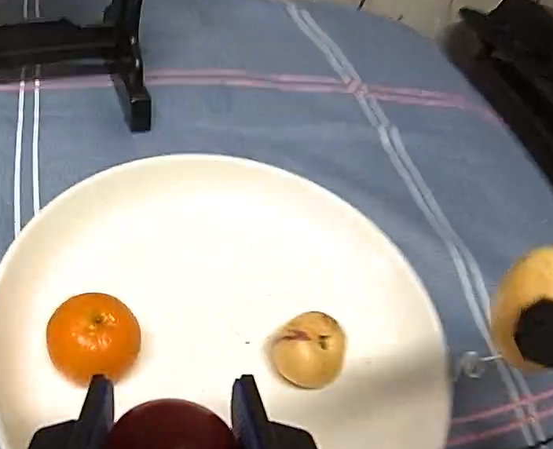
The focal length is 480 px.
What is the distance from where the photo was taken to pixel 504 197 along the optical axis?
44.2cm

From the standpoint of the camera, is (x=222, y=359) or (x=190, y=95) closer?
(x=222, y=359)

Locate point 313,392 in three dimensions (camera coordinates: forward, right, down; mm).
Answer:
(259, 23, 92)

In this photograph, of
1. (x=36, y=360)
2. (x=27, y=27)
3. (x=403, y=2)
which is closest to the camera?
(x=36, y=360)

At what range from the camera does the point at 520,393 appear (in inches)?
12.00

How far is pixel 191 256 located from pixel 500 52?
3.592 ft

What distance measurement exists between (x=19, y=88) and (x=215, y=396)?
12.05 inches

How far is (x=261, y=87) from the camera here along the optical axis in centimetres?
43.1

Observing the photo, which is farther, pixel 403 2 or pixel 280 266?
pixel 403 2

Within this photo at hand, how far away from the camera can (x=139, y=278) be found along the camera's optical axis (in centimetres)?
26.8

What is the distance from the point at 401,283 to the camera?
0.992 feet

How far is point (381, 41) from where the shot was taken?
22.62 inches

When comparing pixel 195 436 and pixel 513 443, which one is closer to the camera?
pixel 195 436

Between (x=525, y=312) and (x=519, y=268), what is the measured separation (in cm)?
1.7

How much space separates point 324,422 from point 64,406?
13.8 cm

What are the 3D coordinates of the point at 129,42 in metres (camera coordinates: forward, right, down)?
(0.358, -0.112, -0.149)

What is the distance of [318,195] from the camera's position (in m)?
0.323

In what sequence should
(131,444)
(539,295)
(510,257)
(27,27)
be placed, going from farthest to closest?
(510,257) > (27,27) > (539,295) > (131,444)

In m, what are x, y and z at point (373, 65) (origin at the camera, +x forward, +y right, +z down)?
(0.515, 0.114, -0.176)

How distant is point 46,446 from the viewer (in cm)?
8.3

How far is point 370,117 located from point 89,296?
323mm

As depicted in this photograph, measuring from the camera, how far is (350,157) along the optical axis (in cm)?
40.2

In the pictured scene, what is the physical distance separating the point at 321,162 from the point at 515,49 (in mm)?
962
